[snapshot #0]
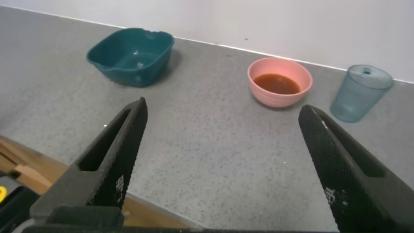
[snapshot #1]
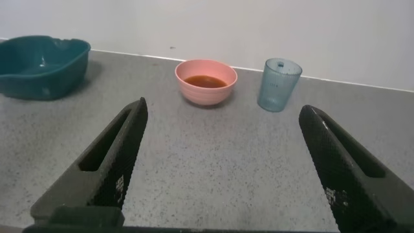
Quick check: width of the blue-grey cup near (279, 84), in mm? Around 74 mm, I'd say.
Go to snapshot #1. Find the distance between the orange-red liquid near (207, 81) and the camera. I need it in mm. It's 559 mm away.
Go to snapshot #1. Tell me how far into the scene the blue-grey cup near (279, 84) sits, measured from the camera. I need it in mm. The camera is 469 mm from the blue-grey cup near (279, 84).
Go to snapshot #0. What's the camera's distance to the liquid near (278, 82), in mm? I'd estimate 553 mm.
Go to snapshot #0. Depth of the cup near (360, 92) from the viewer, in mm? 422 mm.
